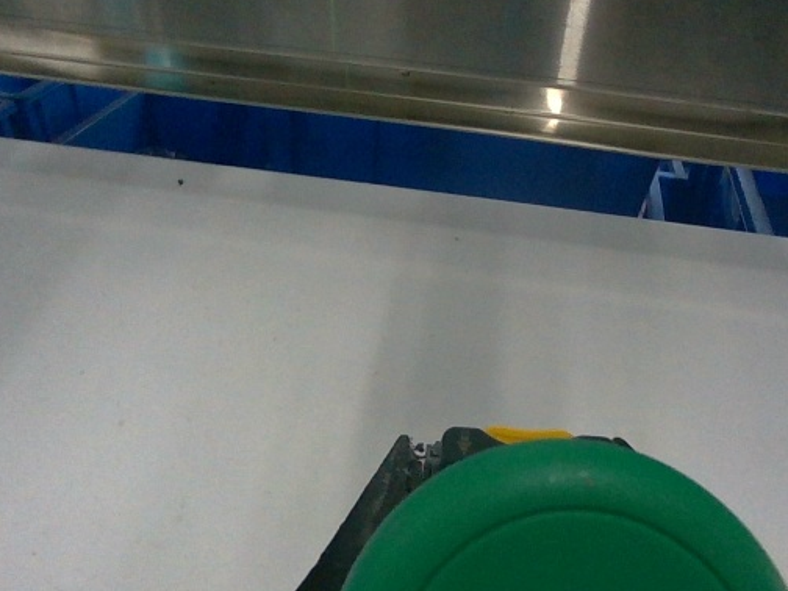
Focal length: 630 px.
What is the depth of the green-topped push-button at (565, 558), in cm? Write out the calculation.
Physical span ≈ 4.6 cm
Edge pixels: (357, 558), (770, 558)
Span in the image = 770 − 357 = 413 px
Distance = focal length × physical span / span in the image = 630 × 4.6 / 413 = 7.0 cm
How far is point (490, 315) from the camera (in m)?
0.381
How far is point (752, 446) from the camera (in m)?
0.334
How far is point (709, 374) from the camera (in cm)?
36.2
